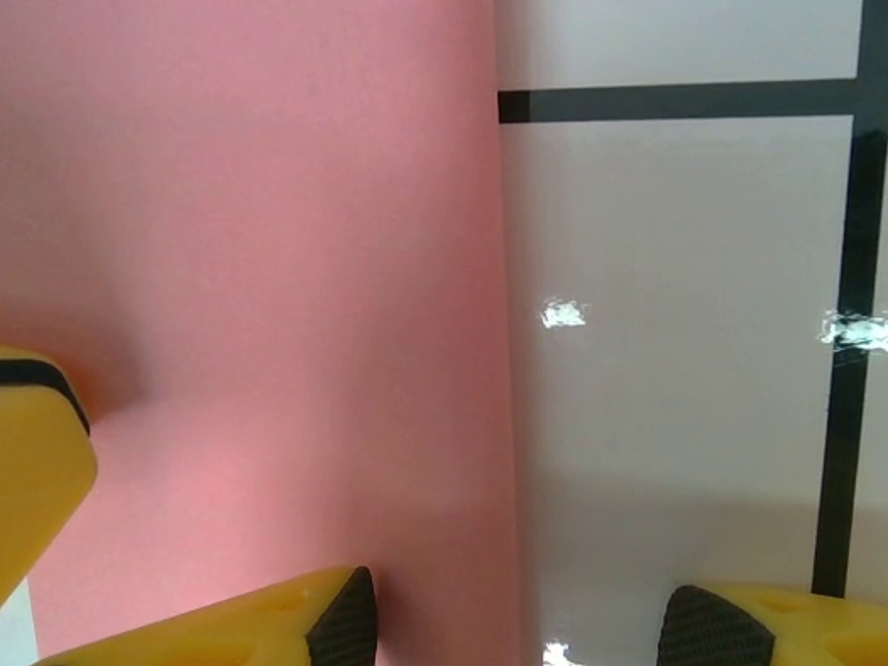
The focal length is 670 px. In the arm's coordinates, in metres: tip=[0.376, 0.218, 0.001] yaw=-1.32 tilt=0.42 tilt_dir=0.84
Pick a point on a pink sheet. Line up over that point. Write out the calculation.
Pink sheet: at (242, 168)
Spot straight below the gripper: (536, 598)
Error right in the image ≈ -0.036 m
Error up in the image ≈ 0.060 m
Image right, in the arm's axes = (cos(yaw), sin(yaw)) = (cos(-1.32), sin(-1.32)) = (0.248, -0.969)
Image up, in the arm's axes = (-sin(yaw), cos(yaw)) = (0.969, 0.248)
Move = error right · image right + error up · image up = -0.036 · (0.248, -0.969) + 0.060 · (0.969, 0.248) = (0.049, 0.050) m
Goal = tip + move = (0.376, 0.218) + (0.049, 0.050) = (0.425, 0.268) m
Distance to move = √(0.049² + 0.050²) = 0.070 m
Lined up before moving (within 0.02 m)? 0.070 ≥ 0.02, so no
